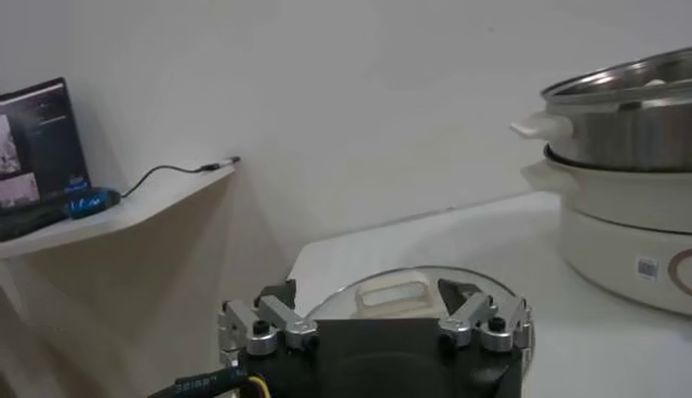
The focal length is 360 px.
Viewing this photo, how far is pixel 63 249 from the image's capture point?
85.1 centimetres

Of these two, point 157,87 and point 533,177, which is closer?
point 533,177

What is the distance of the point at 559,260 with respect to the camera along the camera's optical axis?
47.0 centimetres

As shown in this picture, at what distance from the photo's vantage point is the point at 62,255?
0.856 meters

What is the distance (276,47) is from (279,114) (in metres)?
0.126

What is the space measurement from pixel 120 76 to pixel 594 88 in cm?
84.7

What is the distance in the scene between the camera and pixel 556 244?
1.662 ft

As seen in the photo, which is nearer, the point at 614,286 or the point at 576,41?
the point at 614,286

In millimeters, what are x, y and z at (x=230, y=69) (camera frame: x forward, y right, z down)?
(704, -236, -263)

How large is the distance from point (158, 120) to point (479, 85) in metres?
0.657

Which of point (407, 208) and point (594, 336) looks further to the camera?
point (407, 208)

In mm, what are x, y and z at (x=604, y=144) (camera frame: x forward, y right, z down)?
(326, 237, -54)

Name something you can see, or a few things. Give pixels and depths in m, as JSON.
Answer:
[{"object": "steamer", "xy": [627, 109], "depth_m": 0.297}]

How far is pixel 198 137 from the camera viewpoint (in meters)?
0.748

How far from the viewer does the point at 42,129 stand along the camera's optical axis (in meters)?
0.735

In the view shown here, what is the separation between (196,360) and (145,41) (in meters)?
0.754

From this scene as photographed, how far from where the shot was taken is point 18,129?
0.740 metres

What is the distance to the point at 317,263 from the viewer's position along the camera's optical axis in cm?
65.8
